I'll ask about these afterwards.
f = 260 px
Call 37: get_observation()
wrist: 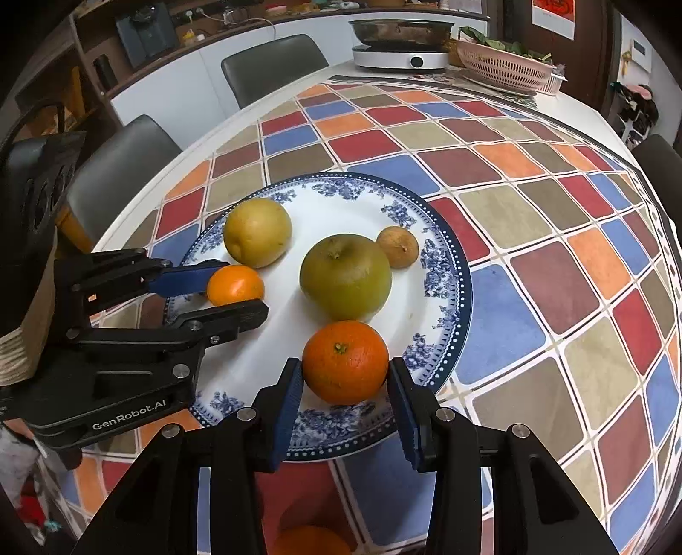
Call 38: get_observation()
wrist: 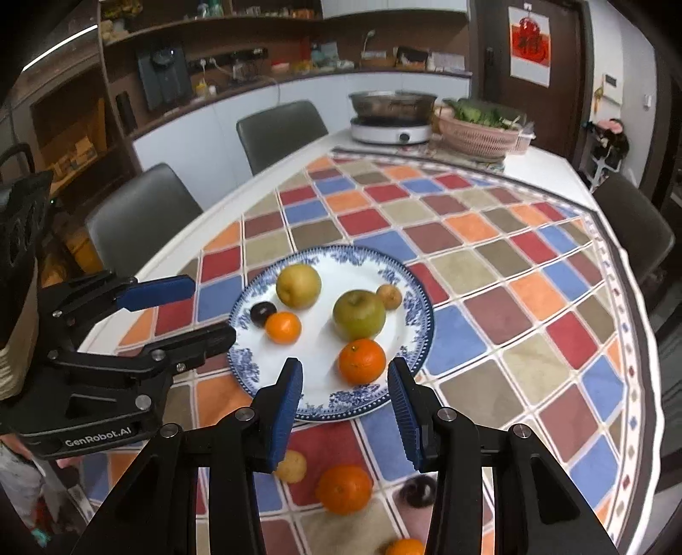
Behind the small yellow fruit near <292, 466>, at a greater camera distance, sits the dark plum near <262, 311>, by 100 mm.
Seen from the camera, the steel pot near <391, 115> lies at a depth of 578 mm.
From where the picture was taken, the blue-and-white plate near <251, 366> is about 237 mm away.
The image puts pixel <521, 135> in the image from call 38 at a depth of 564 mm.
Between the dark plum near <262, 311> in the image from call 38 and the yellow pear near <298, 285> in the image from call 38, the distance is 48 mm.
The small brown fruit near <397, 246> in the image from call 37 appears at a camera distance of 153 mm.
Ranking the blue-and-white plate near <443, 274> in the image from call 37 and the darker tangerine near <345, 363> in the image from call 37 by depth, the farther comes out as the blue-and-white plate.
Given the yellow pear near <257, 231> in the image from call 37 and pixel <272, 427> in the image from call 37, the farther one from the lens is the yellow pear near <257, 231> in the image from call 37.
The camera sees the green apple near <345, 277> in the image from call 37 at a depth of 123 mm.
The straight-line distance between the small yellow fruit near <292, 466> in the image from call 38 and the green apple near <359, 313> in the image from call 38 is 138 mm.
